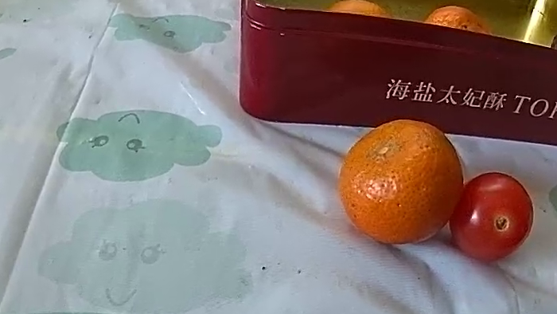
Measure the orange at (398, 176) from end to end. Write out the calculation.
Physical span ≈ 3.9 cm
Endpoints: (379, 127), (424, 238)
Span in the image = sqrt((424 - 379)^2 + (238 - 127)^2) = 120 px
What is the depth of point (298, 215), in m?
0.17
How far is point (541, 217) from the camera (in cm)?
17.6
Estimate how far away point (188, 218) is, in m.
0.17
